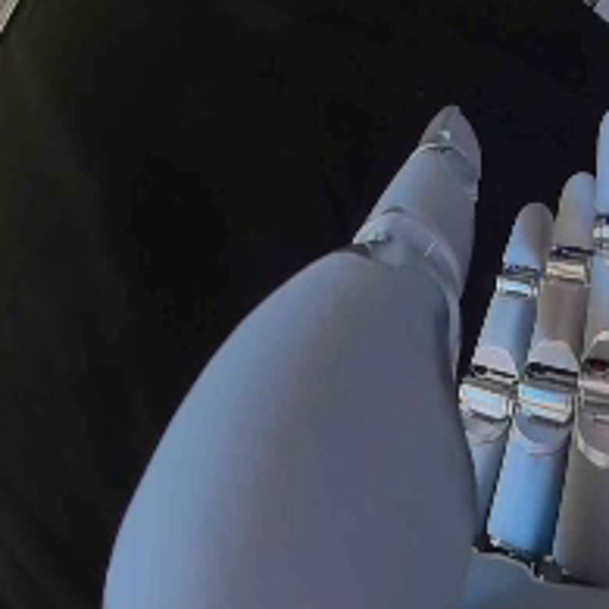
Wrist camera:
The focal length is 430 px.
| Euclidean distance the surface at x=220, y=201 to the surface at x=85, y=513 | 51.0 cm |
| depth at the surface at x=85, y=513 | 71.1 cm |
| distance camera to the surface at x=279, y=23 | 69.7 cm |
